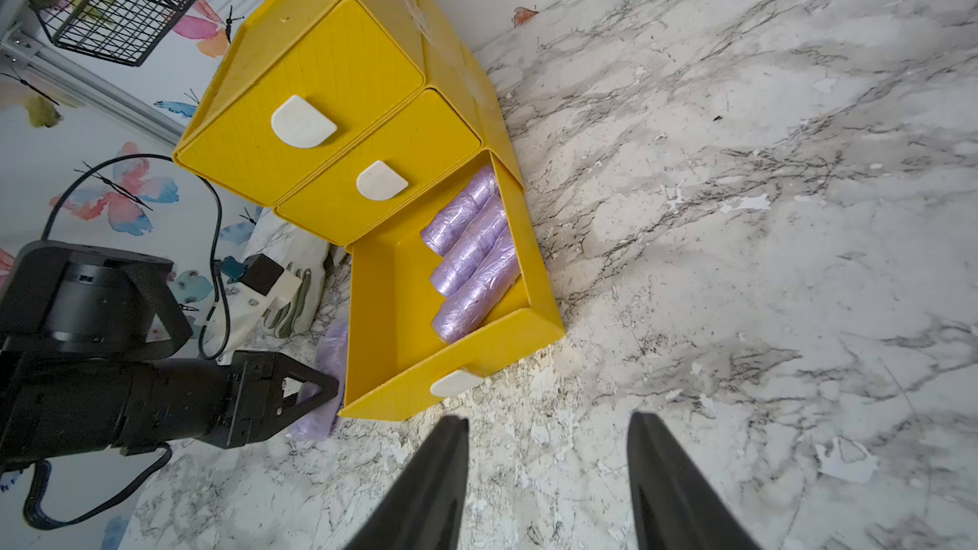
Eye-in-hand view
Operator: How far forward until the jaws are level with the purple roll @ (440,235)?
Robot: approximately 275 millimeters
Operator: Is the gripper to the left of the purple roll @ (440,235) in the image? Reply YES or NO.
Robot: NO
